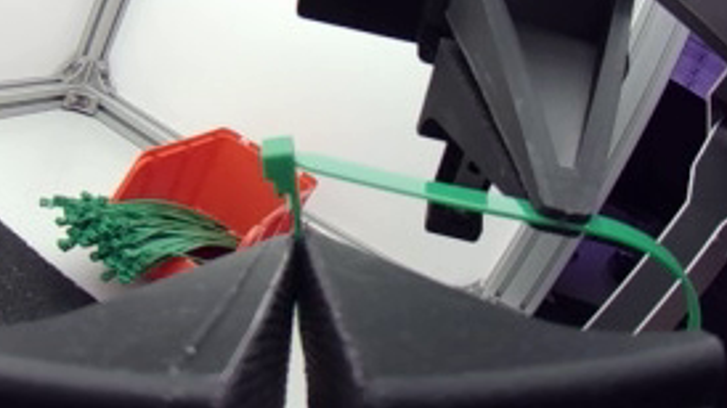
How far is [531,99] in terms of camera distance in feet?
0.384

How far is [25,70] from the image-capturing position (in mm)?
769

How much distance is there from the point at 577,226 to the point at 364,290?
0.162 feet

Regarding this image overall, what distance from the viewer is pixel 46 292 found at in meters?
0.486

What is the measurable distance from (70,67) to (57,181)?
28.1 cm

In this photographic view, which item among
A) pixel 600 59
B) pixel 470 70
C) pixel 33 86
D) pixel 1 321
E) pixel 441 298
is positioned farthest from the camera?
pixel 33 86

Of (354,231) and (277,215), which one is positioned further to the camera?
(354,231)

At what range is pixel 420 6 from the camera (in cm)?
19.0

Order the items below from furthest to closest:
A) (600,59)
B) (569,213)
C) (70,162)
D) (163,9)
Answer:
(163,9) → (70,162) → (600,59) → (569,213)

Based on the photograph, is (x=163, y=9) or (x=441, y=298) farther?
(x=163, y=9)

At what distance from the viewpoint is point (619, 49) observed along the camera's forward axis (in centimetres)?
12.8

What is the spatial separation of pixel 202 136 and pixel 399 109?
10.54 inches

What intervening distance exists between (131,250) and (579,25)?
1.433ft

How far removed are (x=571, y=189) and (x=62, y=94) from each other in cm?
88.7

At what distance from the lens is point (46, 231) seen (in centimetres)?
57.2

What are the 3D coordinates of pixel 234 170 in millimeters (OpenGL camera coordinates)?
(-160, 40, -738)

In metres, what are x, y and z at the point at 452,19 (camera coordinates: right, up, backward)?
(0.024, 0.048, -0.153)

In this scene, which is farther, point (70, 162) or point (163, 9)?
point (163, 9)

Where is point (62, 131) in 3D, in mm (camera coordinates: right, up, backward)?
(-431, 93, -783)

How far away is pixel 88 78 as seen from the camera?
86.0cm

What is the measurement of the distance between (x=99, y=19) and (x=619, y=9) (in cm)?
87.6

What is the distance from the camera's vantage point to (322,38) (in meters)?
0.799

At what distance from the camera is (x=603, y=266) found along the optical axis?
1.468m
